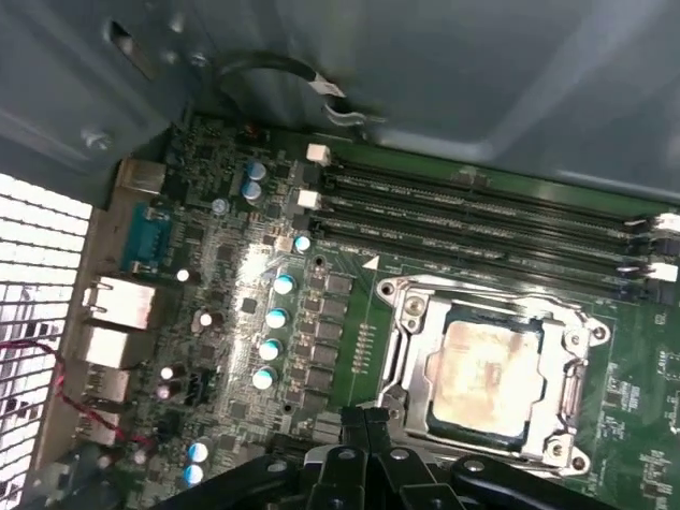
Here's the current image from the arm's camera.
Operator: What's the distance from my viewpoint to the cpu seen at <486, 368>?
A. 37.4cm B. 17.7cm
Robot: B
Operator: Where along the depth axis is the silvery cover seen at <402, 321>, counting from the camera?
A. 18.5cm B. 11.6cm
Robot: A
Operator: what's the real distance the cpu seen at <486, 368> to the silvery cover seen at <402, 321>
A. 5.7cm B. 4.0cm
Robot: B
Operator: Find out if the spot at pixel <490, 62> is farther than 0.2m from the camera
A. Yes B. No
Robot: B
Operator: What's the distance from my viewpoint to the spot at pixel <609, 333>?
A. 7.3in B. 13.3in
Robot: A
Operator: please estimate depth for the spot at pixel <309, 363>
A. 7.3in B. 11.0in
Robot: A
